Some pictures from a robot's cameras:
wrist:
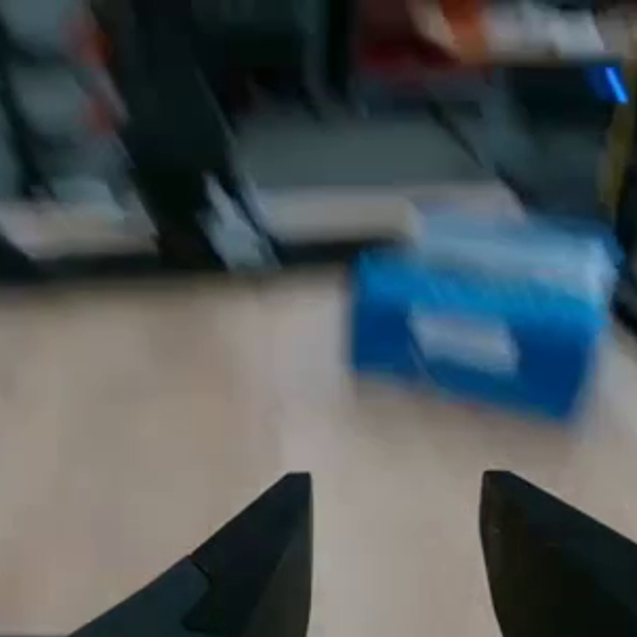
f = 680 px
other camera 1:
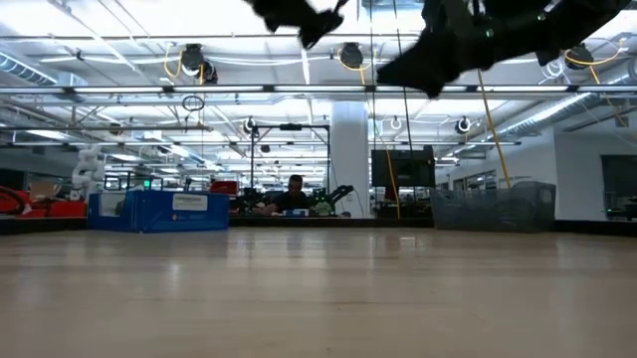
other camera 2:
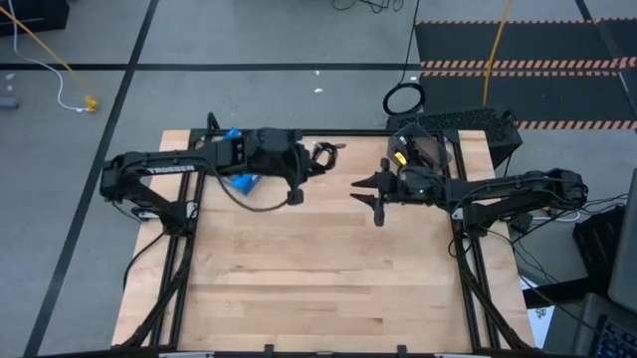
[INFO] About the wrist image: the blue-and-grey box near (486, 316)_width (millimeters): 168
